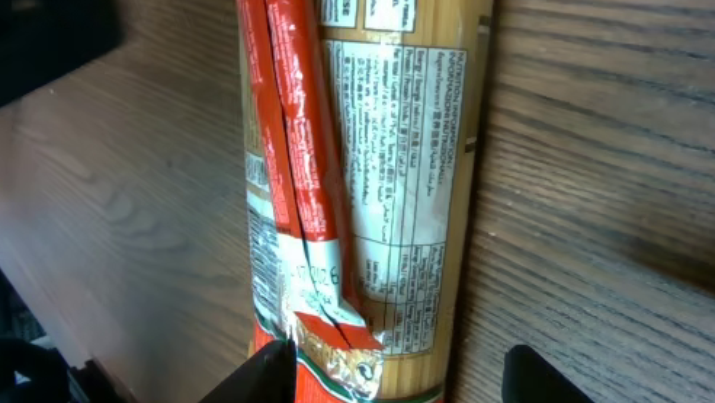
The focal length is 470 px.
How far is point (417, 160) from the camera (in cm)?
11.3
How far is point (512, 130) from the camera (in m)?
0.123
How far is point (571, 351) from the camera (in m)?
0.125
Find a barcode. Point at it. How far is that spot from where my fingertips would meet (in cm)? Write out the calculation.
Where the fingertips would meet: at (401, 367), depth ≈ 9.5 cm
Barcode: at (263, 232), depth ≈ 15.8 cm
Ahead = object depth - fingertip depth = 15.8 - 9.5 = 6.3 cm
Right of the fingertips ≈ -4.6 cm
Down from the fingertips ≈ -2.2 cm
Total distance = √(ahead² + right² + down²) = √(6.3² + (-4.6)² + (-2.2)²) = 8.1 cm
